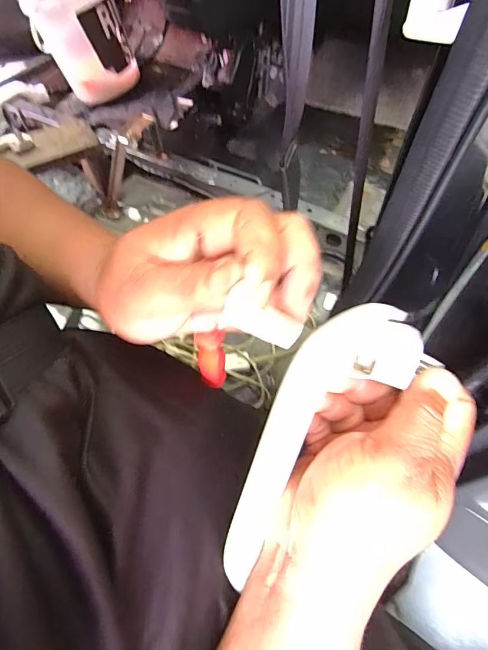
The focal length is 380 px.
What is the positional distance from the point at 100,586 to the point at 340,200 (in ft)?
4.113

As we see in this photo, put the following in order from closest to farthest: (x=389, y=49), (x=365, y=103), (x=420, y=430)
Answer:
(x=420, y=430) < (x=389, y=49) < (x=365, y=103)

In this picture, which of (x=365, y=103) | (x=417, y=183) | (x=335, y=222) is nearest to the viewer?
(x=417, y=183)

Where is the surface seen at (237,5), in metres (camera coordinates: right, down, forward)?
(-0.020, -0.955, 1.123)

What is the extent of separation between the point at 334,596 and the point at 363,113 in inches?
60.21

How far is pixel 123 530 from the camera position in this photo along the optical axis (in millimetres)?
197

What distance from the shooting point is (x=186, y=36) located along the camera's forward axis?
1.598 metres

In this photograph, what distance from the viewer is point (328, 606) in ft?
0.555

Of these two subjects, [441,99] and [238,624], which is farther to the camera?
[441,99]

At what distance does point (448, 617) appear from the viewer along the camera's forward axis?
0.881 m

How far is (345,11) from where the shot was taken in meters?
1.102

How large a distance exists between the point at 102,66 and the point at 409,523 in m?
1.679

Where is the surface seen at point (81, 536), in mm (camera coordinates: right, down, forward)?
(-76, 99, 176)

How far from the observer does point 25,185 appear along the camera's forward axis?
1.037ft

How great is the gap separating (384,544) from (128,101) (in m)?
1.712

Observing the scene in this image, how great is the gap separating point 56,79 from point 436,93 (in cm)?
162.8

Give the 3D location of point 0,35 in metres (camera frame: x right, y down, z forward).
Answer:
(-0.985, -1.171, 1.519)

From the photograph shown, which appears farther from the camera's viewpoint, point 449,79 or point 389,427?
point 449,79

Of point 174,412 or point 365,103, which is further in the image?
point 365,103

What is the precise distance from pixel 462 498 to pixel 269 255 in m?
0.408

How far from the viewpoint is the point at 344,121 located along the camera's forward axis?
135.9cm

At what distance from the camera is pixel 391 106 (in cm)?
127.9

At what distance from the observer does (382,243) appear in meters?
0.334
